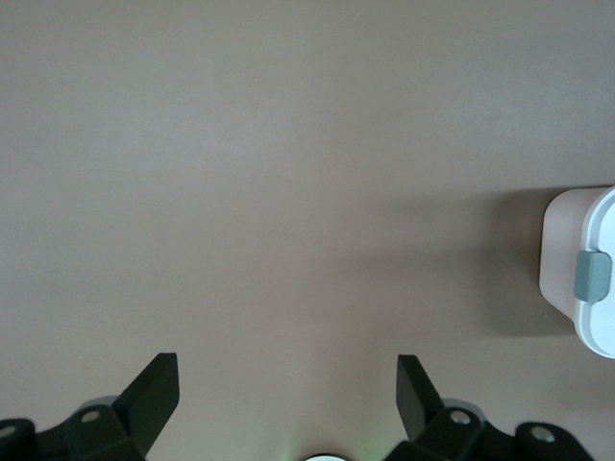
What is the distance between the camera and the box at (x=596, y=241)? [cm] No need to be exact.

46

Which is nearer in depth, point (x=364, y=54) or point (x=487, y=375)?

point (x=364, y=54)

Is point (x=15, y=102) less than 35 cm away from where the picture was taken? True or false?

False

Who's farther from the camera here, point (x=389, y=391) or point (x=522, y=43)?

point (x=389, y=391)

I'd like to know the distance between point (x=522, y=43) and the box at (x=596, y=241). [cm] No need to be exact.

31

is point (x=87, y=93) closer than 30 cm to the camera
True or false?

False

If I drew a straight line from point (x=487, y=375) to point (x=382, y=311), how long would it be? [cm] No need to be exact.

23

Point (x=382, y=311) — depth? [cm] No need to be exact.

65

